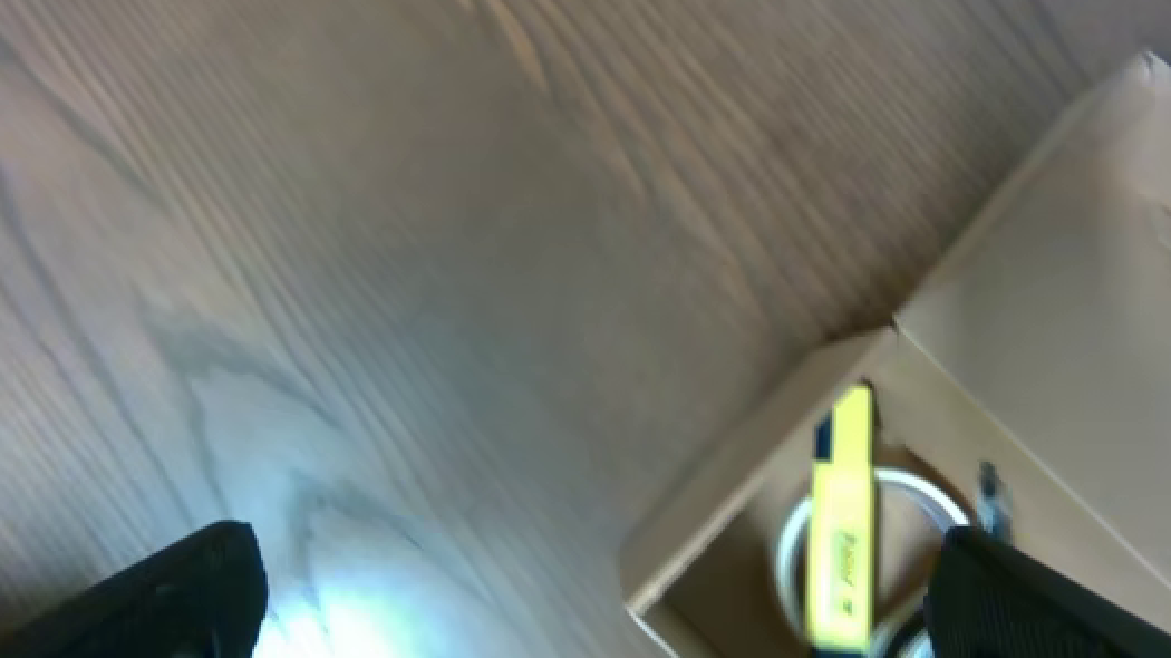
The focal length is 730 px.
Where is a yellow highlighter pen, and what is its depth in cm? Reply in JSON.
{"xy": [839, 531], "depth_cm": 29.6}
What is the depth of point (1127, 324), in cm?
34.9
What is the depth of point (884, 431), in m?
0.342
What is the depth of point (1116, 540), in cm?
33.3
